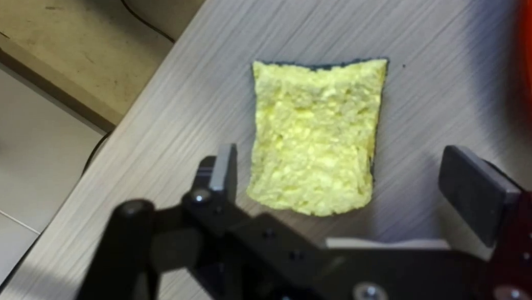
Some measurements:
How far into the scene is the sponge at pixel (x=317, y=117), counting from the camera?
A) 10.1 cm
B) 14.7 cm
B)

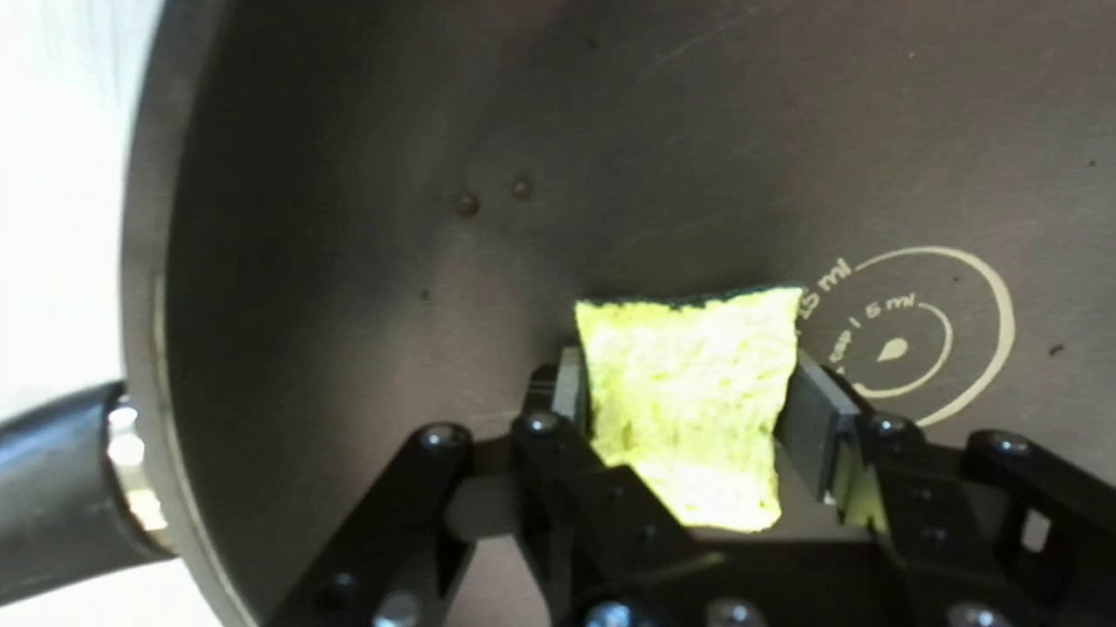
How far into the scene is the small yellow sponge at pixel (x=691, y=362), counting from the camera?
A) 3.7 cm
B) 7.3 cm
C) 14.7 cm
C)

